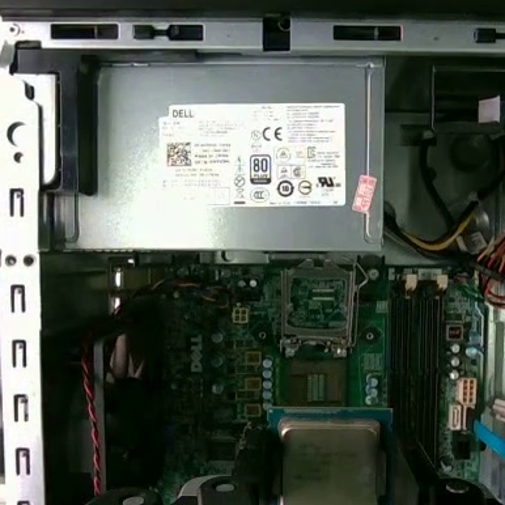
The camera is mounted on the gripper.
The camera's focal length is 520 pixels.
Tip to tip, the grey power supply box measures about 119 millimetres.
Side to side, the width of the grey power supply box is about 79 millimetres.
